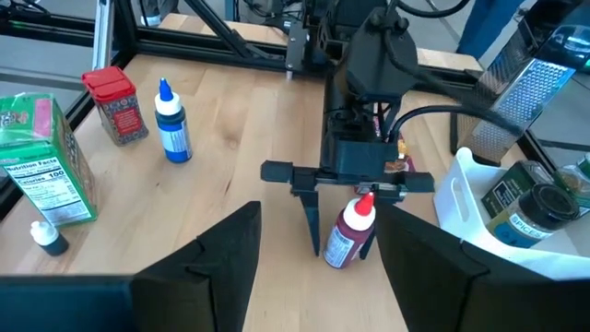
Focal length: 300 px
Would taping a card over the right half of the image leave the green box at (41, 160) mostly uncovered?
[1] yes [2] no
[1] yes
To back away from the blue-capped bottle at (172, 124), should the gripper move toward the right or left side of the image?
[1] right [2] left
[1] right
